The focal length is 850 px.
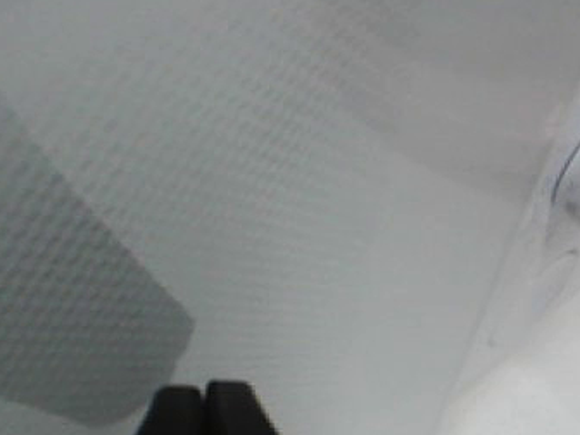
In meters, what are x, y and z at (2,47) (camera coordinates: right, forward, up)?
(-0.030, 0.087, 0.018)

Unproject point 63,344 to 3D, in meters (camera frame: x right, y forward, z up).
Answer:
(-0.032, 0.116, -0.018)

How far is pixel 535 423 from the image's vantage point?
0.940 ft

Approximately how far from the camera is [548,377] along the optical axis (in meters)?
0.30

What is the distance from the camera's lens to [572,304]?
31.6 centimetres

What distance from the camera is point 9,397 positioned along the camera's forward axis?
113 millimetres

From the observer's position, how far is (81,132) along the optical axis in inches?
3.96

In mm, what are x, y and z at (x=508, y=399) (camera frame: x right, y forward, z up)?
(71, 292, -60)

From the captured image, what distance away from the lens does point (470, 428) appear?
0.28 meters

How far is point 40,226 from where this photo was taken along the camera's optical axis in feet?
0.34

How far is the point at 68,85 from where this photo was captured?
0.315ft

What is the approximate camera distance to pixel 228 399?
0.11 meters
